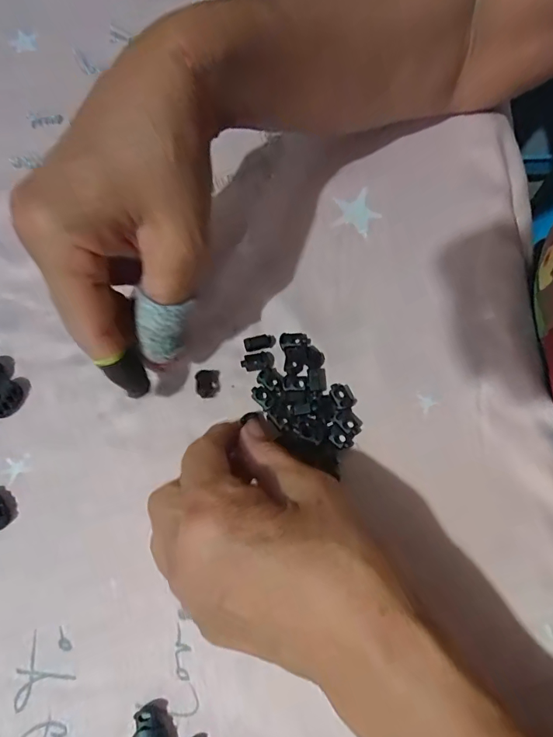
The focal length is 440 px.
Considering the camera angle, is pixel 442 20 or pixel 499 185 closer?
pixel 442 20

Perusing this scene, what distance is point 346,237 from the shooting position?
0.963 ft

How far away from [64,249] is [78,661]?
0.188 metres

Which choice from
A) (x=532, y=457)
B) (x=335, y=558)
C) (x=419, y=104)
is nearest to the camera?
(x=335, y=558)

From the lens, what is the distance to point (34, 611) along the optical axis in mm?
211

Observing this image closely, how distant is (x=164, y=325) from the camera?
8.60 inches

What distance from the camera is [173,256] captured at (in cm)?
20.3

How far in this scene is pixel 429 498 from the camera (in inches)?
9.03

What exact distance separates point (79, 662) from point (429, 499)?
195 mm

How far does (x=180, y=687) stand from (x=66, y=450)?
138mm

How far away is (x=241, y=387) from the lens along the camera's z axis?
258 millimetres

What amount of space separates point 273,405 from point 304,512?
0.091 m

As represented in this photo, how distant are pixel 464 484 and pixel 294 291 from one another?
0.150 meters

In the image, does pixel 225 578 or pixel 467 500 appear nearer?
pixel 225 578

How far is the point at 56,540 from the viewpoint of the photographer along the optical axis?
0.227 meters

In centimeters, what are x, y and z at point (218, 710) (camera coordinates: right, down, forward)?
(-2.7, 16.6, 19.2)

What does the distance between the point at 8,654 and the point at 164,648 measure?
0.075m

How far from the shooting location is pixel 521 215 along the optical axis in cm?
32.4

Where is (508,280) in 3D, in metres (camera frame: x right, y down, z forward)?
(0.143, -0.050, 0.271)

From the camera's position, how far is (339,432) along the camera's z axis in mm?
240

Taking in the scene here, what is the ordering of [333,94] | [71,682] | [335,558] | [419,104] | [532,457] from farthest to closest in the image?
[419,104], [333,94], [532,457], [71,682], [335,558]

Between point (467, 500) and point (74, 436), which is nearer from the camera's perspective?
point (467, 500)

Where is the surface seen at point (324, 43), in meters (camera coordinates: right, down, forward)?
(0.025, -0.152, 0.236)
